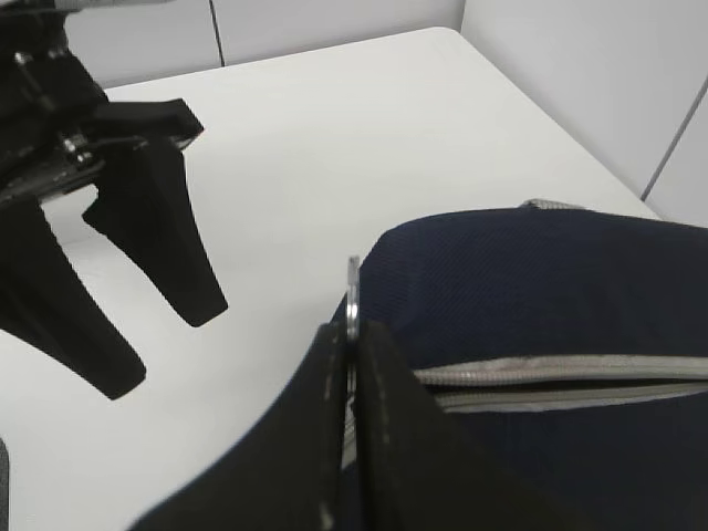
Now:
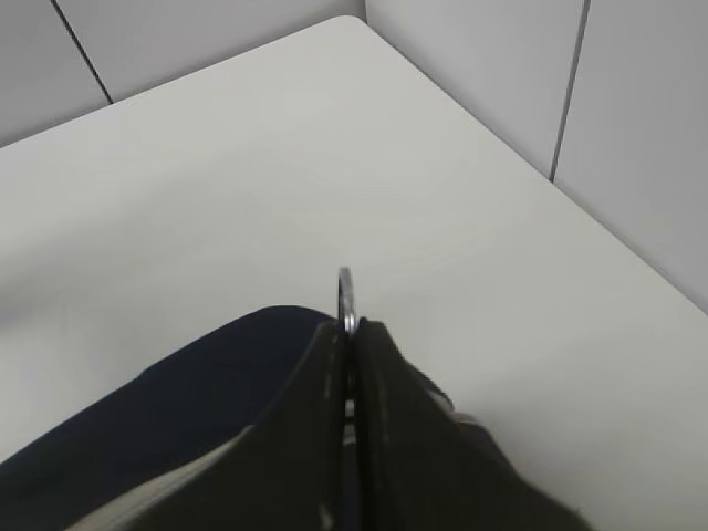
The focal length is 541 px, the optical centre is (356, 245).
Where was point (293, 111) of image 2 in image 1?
[399, 102]
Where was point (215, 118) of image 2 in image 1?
[325, 97]
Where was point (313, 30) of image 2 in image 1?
[413, 35]
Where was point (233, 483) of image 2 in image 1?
on the gripper
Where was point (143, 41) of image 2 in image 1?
[268, 15]
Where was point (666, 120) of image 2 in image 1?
out of view
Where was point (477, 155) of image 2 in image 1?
[574, 167]
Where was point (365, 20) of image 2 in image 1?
[460, 34]
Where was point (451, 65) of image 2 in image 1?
[553, 86]
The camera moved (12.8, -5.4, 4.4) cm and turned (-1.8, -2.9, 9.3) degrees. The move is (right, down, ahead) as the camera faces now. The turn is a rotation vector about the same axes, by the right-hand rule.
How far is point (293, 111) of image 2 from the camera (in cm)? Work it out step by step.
Match in image 1: (399, 102)
Lens distortion: small
Corrected for the turn = (399, 102) rotated by (1.8, 2.9, -9.3) degrees = (402, 76)
Shift in x = 402 − 293 = 109 px
Pixels from centre = 402 − 356 = 46 px
Depth = (focal length × move right − pixels from centre × move ahead) / shift = (541 × 12.8 − 46 × 4.4) / 109 = (6924.8 − 202.4) / 109 = 6722.4 / 109 = 61.7 cm
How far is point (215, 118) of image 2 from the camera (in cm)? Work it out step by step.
Match in image 1: (325, 97)
Lens distortion: small
Corrected for the turn = (325, 97) rotated by (1.8, 2.9, -9.3) degrees = (327, 84)
Shift in x = 327 − 215 = 112 px
Pixels from centre = 327 − 356 = -29 px
Depth = (focal length × move right − pixels from centre × move ahead) / shift = (541 × 12.8 − (-29) × 4.4) / 112 = (6924.8 − (-127.6)) / 112 = 7052.4 / 112 = 63.0 cm
